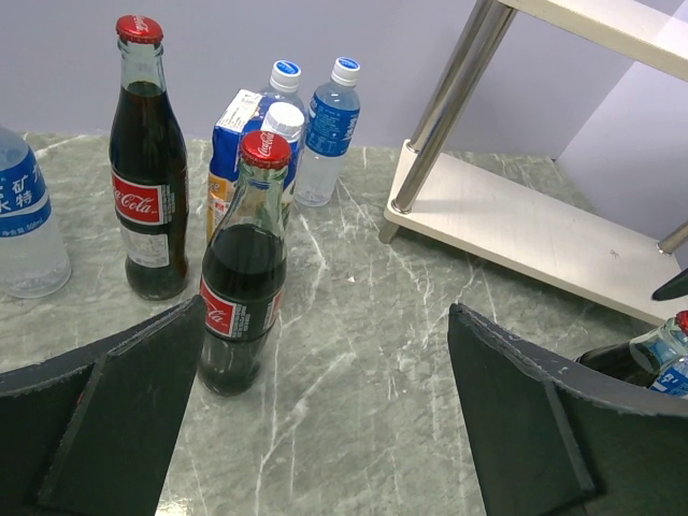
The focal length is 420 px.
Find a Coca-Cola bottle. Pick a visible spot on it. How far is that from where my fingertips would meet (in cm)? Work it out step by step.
Where the fingertips would meet: pixel (325, 310), depth ≈ 14.9 cm
Coca-Cola bottle: pixel (146, 140), depth ≈ 31.7 cm
Ahead = object depth - fingertip depth = 31.7 - 14.9 = 16.8 cm
Right of the fingertips ≈ -14.3 cm
Down from the fingertips ≈ -10.9 cm
Distance = √(ahead² + right² + down²) = √(16.8² + (-14.3)² + (-10.9)²) = 24.6 cm
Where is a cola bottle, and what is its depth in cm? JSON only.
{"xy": [650, 360], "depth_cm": 34.7}
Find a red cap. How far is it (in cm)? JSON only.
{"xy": [137, 29], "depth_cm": 26.8}
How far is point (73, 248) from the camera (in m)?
0.47
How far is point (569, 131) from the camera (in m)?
0.92
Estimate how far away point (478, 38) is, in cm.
40.9
